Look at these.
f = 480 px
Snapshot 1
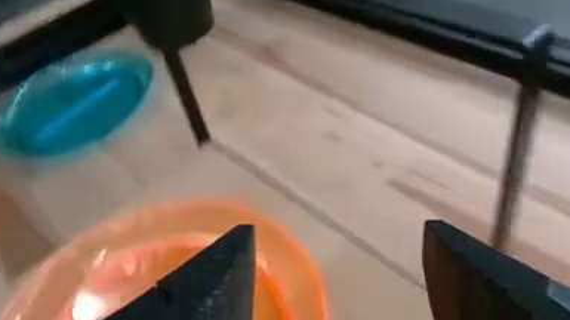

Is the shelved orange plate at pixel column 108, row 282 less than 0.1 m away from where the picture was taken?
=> no
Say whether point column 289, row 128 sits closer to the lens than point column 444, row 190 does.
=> no
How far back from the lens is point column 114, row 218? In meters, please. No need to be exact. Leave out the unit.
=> 0.26
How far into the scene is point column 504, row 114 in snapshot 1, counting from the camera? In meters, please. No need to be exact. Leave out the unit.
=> 0.34
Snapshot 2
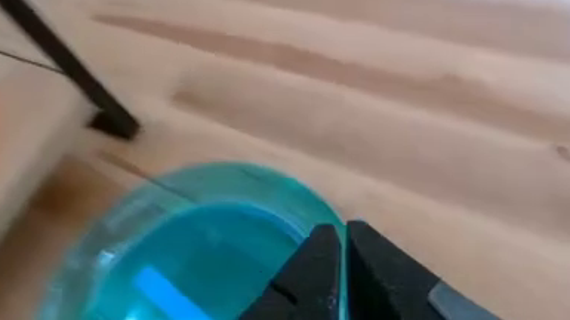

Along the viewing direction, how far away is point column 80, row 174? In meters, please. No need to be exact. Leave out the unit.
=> 0.28
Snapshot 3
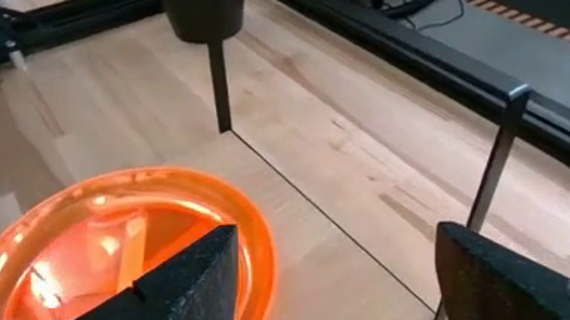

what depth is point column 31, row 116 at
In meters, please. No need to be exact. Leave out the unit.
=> 0.46
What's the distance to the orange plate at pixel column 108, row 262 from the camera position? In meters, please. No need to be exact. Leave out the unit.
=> 0.27
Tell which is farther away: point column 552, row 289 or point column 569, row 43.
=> point column 569, row 43
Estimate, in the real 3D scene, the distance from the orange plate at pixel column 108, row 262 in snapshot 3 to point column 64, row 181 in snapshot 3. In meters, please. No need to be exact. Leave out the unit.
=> 0.15
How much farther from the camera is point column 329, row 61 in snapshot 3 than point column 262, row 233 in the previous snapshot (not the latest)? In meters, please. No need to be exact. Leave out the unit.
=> 0.28
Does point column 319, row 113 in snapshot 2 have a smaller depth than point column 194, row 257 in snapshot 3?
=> no
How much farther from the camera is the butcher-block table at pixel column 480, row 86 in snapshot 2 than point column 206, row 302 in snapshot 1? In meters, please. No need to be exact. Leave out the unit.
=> 0.17
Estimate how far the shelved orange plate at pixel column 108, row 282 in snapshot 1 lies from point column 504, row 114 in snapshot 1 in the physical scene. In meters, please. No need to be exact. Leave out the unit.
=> 0.28
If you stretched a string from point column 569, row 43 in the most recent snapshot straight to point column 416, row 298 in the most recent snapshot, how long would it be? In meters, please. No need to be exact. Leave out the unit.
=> 2.52
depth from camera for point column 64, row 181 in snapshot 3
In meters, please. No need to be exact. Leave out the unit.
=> 0.39
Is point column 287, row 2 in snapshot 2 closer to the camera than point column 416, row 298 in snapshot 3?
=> no
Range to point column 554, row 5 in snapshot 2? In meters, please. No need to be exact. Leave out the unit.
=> 0.25
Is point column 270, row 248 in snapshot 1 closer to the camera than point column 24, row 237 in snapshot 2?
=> yes
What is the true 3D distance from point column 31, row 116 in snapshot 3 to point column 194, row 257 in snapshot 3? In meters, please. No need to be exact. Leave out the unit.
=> 0.44
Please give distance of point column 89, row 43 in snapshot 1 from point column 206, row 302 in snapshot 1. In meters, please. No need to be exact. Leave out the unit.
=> 0.55
